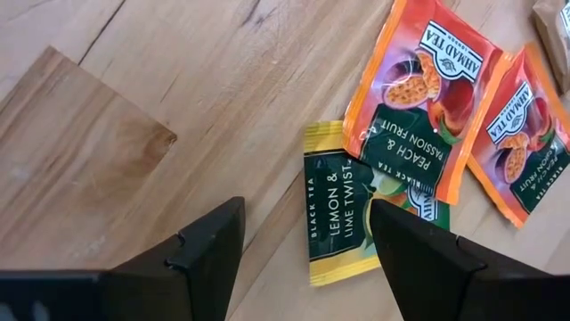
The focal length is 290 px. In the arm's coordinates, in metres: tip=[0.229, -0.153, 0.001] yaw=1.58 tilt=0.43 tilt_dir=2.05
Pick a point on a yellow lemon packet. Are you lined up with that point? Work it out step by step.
Yellow lemon packet: at (343, 223)
Going straight down, the gripper lands at: (313, 213)
Offset right in the image ≈ 0.013 m
Offset up in the image ≈ -0.005 m
Image right, in the arm's axes = (cos(yaw), sin(yaw)) = (cos(1.58), sin(1.58)) = (-0.009, 1.000)
Image up, in the arm's axes = (-sin(yaw), cos(yaw)) = (-1.000, -0.009)
Move = offset right * image right + offset up * image up = 0.013 * (-0.009, 1.000) + (-0.005) * (-1.000, -0.009) = (0.005, 0.013) m
New position = tip + move = (0.229, -0.153) + (0.005, 0.013) = (0.234, -0.140) m
Distance to move = sqrt(0.005^2 + 0.013^2) = 0.014 m
Lined up (within 0.02 m)? 0.014 < 0.02, so yes
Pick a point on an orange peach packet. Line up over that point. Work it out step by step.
Orange peach packet: at (419, 98)
Going straight down, the gripper lands at: (313, 213)
Offset right in the image ≈ 0.044 m
Offset up in the image ≈ 0.044 m
Image right, in the arm's axes = (cos(yaw), sin(yaw)) = (cos(1.58), sin(1.58)) = (-0.009, 1.000)
Image up, in the arm's axes = (-sin(yaw), cos(yaw)) = (-1.000, -0.009)
Move = offset right * image right + offset up * image up = 0.044 * (-0.009, 1.000) + 0.044 * (-1.000, -0.009) = (-0.044, 0.044) m
New position = tip + move = (0.229, -0.153) + (-0.044, 0.044) = (0.185, -0.109) m
Distance to move = sqrt((-0.044)^2 + 0.044^2) = 0.062 m
Already lined up (within 0.02 m)? 0.062 >= 0.02, so no
